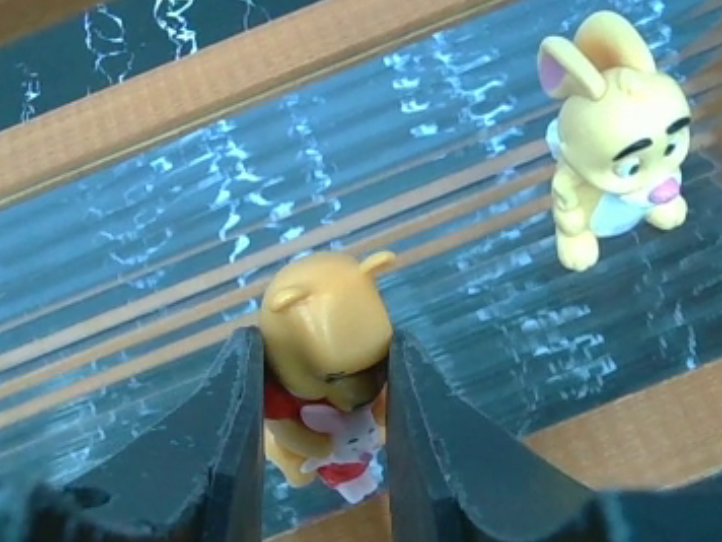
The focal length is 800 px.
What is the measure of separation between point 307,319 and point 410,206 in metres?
0.229

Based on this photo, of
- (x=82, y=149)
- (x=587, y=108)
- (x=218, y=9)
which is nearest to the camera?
(x=587, y=108)

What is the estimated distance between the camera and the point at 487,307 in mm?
335

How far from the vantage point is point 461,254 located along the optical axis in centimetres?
34.5

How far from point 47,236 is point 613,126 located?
306 mm

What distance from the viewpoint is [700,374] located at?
164mm

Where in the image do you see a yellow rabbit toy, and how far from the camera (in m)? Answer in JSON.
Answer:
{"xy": [613, 159], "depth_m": 0.146}

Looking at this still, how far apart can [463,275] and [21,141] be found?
19.0 cm

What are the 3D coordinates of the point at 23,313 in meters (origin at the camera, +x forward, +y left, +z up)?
(0.366, 0.158, -0.020)

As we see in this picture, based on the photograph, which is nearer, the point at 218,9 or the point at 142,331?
the point at 142,331

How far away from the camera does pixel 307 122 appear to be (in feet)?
1.245

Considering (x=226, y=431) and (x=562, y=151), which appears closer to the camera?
(x=226, y=431)

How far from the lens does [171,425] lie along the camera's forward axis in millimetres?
99

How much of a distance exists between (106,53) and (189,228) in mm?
118

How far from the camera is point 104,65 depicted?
41.0 cm

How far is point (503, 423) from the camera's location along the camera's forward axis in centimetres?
31.5

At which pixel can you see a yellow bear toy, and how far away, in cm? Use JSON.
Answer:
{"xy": [327, 331], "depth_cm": 13.3}

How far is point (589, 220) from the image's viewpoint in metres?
0.173

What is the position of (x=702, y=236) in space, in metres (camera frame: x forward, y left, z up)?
(0.332, -0.141, 0.014)
